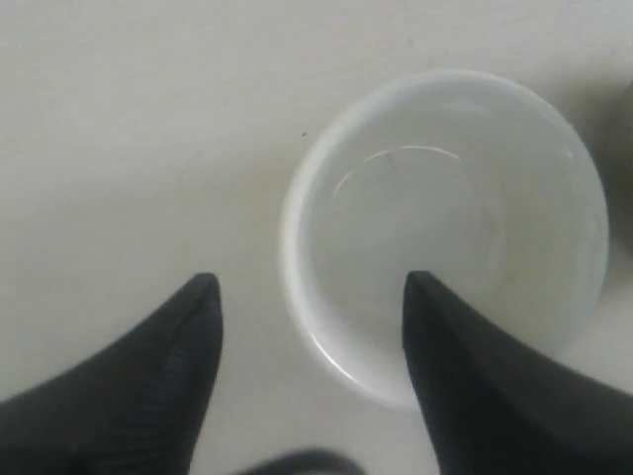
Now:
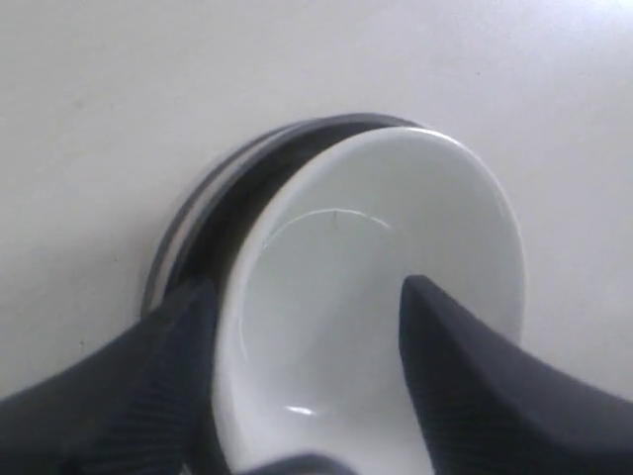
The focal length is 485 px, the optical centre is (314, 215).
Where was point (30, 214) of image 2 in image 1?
[504, 57]
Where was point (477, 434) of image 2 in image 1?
on the gripper
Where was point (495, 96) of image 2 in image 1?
out of view
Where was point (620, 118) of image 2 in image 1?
out of view
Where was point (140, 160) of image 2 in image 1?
[588, 37]
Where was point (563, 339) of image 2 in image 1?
out of view
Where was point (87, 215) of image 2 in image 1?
[540, 70]
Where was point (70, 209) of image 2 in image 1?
[530, 62]
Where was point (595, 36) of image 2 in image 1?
out of view
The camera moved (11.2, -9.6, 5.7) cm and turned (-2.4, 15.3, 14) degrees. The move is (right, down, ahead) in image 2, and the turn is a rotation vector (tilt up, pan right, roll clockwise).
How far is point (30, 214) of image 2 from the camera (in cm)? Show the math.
Same point in image 1: (504, 57)
Lens distortion: small
Without the rotation = (504, 57) rotated by (2.4, -15.3, -14) degrees = (325, 19)
Shift in x = 325 - 30 = 295 px
Pixels from centre = 325 - 314 = 11 px
Depth = (focal length · move right - pixels from centre · move ahead) / shift = (485 · 11.2 - 11 · 5.7) / 295 = (5432 - 62.7) / 295 = 5369.3 / 295 = 18.2 cm
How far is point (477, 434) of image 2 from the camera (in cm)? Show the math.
Same point in image 1: it moves with the camera, so can't triangulate
Depth by eye ≈ 7.7 cm
